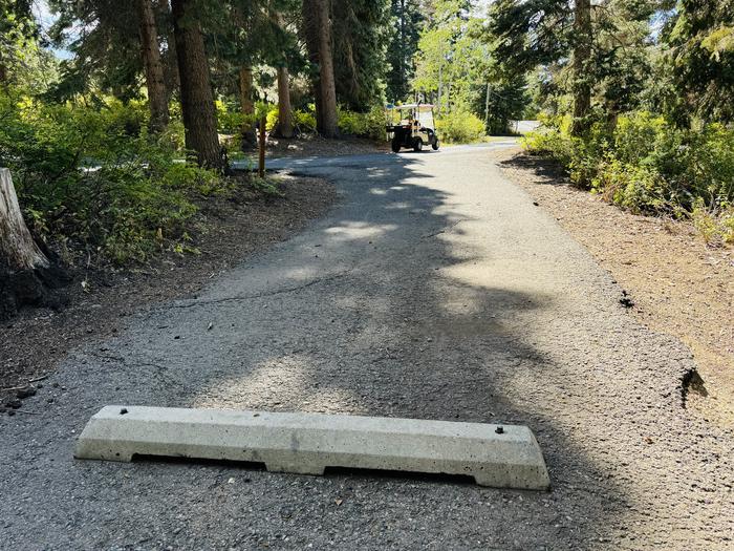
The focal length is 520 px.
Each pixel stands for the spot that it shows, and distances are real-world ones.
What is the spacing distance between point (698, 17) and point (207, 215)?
9.33 meters

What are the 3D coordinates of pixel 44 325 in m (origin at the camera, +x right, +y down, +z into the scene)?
(-2.60, 0.41, 4.23)

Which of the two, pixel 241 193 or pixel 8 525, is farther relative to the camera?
pixel 241 193

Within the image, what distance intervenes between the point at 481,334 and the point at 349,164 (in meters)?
12.6

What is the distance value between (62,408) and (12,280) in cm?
178

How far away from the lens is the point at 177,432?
106 inches

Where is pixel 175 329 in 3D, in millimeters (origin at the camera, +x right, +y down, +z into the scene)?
(-1594, 445, 4359)

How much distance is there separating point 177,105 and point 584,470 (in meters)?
21.4

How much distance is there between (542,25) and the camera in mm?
14562

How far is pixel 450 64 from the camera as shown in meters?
42.6

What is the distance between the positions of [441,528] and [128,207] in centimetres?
578

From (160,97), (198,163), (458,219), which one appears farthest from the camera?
(160,97)

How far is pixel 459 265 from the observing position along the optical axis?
6047 mm

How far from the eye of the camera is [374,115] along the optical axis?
2609 centimetres

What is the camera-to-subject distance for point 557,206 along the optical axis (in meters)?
9.57

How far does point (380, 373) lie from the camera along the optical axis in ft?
11.6

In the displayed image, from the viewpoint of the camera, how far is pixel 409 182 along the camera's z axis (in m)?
12.4

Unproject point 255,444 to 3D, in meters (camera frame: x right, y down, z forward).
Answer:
(-0.56, 0.84, 2.62)

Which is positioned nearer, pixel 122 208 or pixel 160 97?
pixel 122 208

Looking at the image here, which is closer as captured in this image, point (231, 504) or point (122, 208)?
point (231, 504)

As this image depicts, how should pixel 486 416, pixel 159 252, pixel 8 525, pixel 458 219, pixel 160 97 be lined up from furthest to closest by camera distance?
pixel 160 97
pixel 458 219
pixel 159 252
pixel 486 416
pixel 8 525

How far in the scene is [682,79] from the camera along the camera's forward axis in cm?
980

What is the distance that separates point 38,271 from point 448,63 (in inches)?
1675
